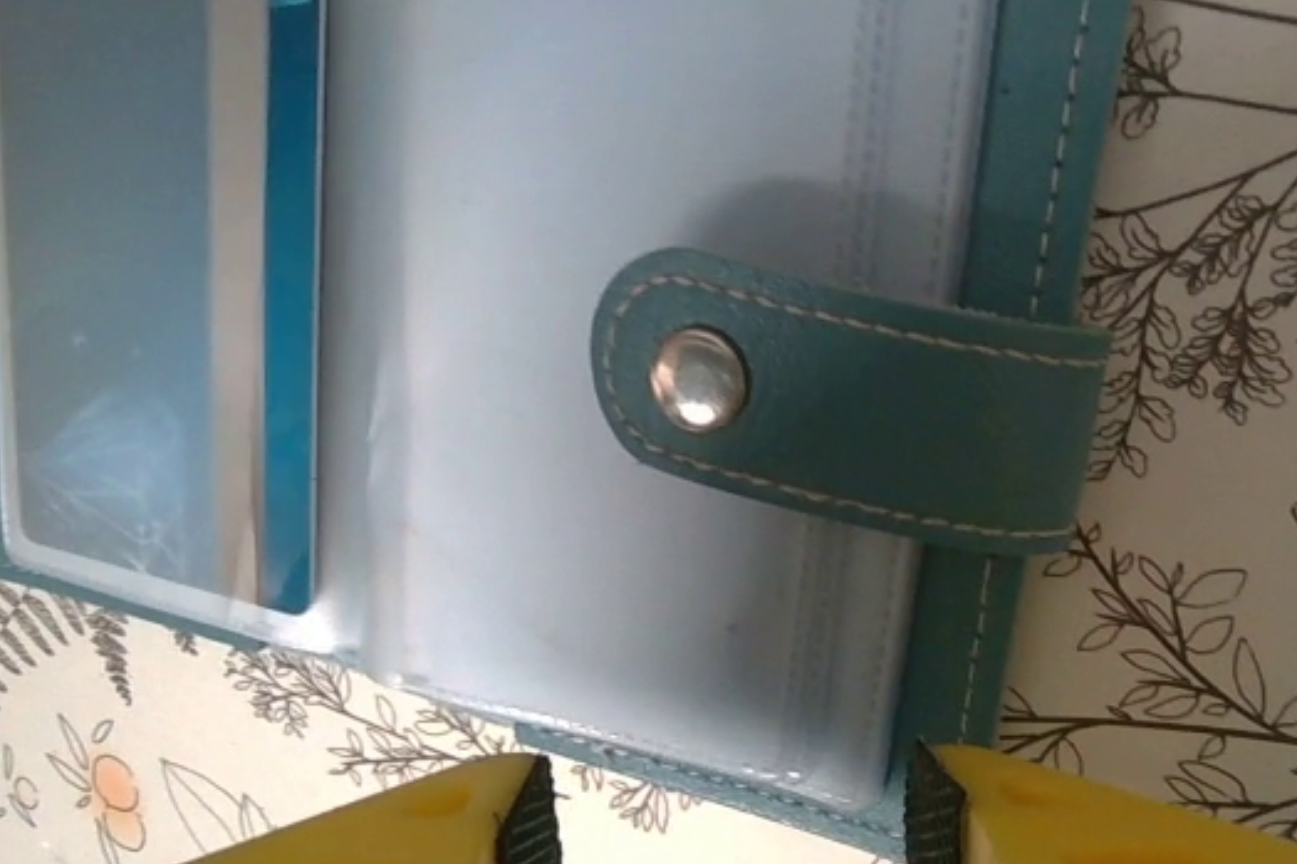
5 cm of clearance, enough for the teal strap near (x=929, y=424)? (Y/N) Y
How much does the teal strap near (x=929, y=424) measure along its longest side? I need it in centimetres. 4.9 cm
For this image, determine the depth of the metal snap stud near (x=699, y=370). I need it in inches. 3.8 in
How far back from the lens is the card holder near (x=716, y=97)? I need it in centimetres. 9.6 cm
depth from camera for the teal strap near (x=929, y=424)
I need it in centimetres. 8.9 cm
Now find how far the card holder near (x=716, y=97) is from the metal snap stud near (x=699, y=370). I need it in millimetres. 27 mm
